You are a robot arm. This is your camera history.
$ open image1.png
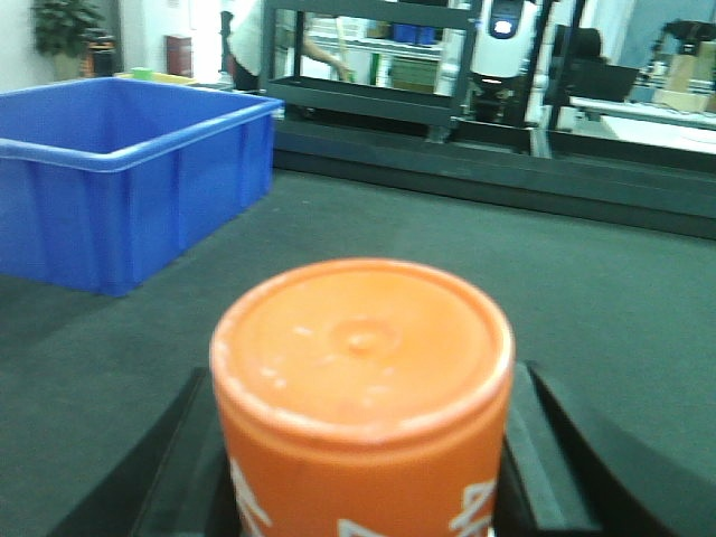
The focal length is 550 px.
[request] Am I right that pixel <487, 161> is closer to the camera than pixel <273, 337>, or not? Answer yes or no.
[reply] No.
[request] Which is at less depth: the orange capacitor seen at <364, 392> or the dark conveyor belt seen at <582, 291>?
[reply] orange capacitor
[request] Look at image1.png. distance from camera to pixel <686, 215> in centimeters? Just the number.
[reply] 101.8
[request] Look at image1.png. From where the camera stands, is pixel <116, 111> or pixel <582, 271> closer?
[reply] pixel <582, 271>
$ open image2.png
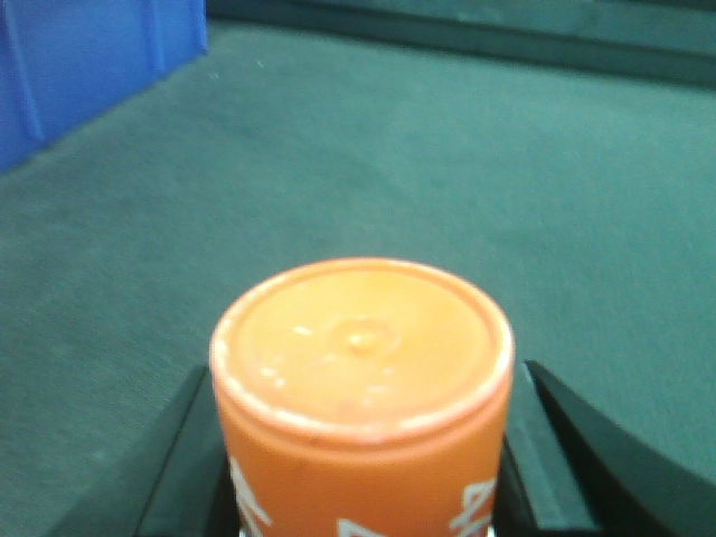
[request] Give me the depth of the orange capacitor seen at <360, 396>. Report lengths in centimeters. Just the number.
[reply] 7.1
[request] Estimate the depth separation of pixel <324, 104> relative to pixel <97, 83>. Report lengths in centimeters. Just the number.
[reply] 8.3
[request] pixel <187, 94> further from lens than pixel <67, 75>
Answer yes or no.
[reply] Yes.
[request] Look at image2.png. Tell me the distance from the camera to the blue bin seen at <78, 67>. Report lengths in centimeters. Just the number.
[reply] 48.8
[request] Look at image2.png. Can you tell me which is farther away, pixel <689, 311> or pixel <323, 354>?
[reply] pixel <689, 311>
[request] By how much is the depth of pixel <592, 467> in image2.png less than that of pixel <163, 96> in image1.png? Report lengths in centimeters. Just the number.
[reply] 87.3
